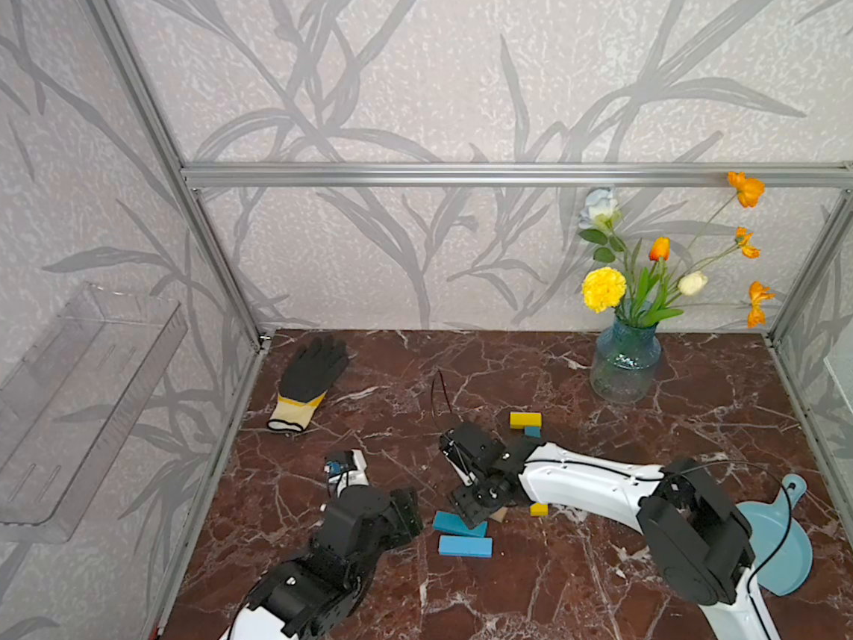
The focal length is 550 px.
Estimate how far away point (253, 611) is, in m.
0.536
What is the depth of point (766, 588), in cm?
87.2
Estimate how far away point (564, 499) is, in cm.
64.9
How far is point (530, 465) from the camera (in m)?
0.676
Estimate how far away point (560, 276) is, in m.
1.168
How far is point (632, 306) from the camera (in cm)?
98.1
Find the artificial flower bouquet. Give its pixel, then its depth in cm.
(654, 281), 98.7 cm
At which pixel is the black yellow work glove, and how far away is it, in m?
(308, 373), 1.156 m
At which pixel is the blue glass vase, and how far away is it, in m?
(626, 352), 1.029 m
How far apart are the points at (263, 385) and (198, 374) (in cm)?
12.7
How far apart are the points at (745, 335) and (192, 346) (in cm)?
115.9
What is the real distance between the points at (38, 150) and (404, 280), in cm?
61.8
